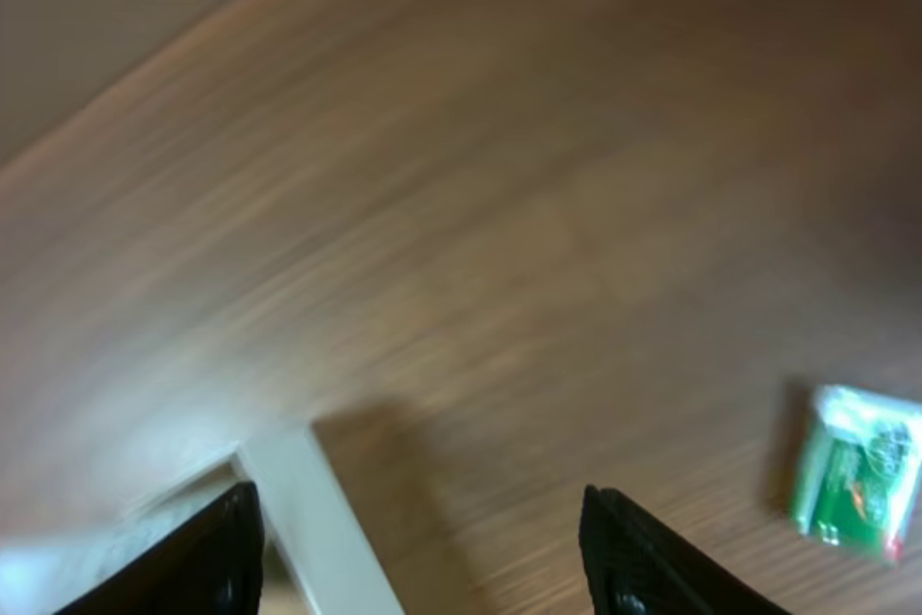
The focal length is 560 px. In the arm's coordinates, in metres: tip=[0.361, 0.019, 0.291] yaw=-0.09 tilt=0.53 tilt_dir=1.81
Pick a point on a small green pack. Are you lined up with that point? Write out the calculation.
Small green pack: at (875, 429)
Going straight down, the gripper lands at: (516, 384)
Gap right in the image ≈ 0.217 m
Gap up in the image ≈ -0.024 m
Image right, in the arm's axes = (cos(yaw), sin(yaw)) = (cos(-0.09), sin(-0.09)) = (0.996, -0.090)
Image up, in the arm's axes = (-sin(yaw), cos(yaw)) = (0.090, 0.996)
Move = gap right * image right + gap up * image up = 0.217 * (0.996, -0.090) + (-0.024) * (0.090, 0.996) = (0.214, -0.043) m
Target = tip + move = (0.361, 0.019) + (0.214, -0.043) = (0.575, -0.024) m
Length of the move = sqrt(0.214^2 + (-0.043)^2) = 0.218 m
Lined up (within 0.02 m)? 0.218 >= 0.02, so no
